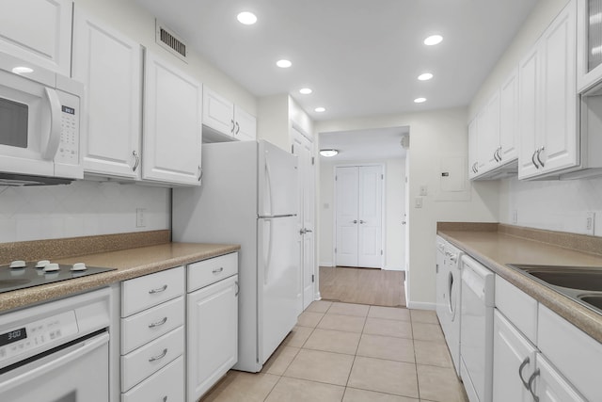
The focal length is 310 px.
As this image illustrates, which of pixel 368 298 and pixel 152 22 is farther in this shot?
pixel 368 298

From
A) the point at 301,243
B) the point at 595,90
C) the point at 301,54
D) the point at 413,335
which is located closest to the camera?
the point at 595,90

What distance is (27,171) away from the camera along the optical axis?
1.17m

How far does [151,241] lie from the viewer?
7.30 feet

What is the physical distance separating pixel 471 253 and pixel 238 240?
1.55 metres

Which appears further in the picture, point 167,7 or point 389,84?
point 389,84

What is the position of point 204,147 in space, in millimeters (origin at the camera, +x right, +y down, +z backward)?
(-746, -415, -2408)

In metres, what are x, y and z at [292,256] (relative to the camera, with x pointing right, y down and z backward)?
(-0.08, 0.51, -2.86)

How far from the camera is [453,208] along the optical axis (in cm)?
372

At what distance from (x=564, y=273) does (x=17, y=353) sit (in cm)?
199

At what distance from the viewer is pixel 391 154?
6.07 metres

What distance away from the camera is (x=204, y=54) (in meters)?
2.53

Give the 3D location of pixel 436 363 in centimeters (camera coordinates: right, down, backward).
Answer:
(106, 127, -242)

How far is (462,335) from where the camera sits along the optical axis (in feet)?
6.59

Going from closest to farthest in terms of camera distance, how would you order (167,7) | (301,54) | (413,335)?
(167,7), (301,54), (413,335)

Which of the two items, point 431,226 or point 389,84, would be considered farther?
point 431,226

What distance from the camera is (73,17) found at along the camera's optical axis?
4.68 ft

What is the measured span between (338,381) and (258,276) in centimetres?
92

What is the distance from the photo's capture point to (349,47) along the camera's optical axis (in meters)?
2.41

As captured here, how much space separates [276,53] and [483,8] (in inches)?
57.1

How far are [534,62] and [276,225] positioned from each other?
1971mm

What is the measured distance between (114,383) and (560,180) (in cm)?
264

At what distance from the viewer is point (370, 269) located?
6398 millimetres
